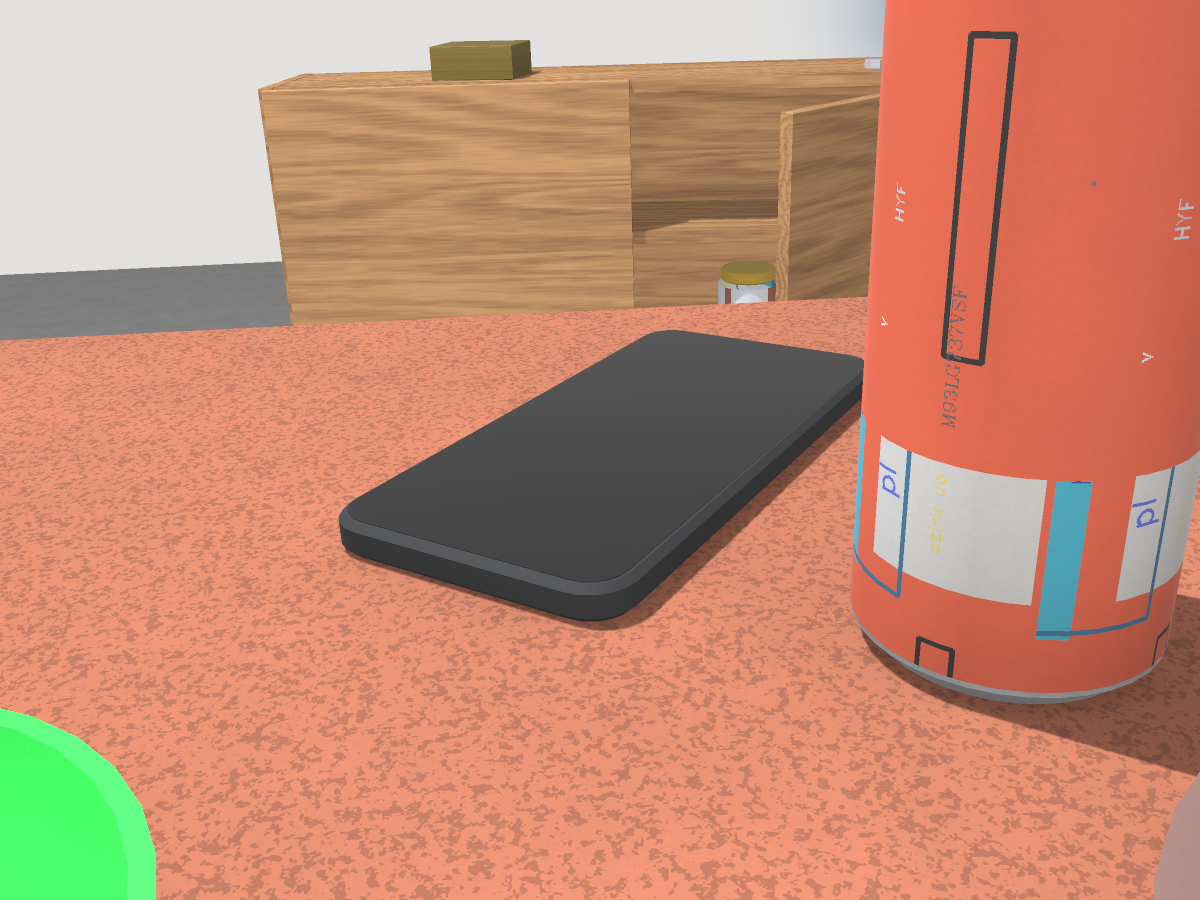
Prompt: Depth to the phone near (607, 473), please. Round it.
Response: Somewhere near 0.26 metres.

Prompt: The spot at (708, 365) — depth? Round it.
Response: About 0.32 metres from the camera.

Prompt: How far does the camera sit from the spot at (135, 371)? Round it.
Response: Close to 0.36 metres.

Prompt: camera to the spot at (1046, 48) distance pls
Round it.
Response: I'd say 0.15 metres.

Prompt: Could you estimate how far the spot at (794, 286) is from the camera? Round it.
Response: About 1.12 metres.

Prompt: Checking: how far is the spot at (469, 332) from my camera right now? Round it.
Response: Estimated at 0.38 metres.

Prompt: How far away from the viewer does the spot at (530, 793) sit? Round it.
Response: 0.17 metres from the camera.

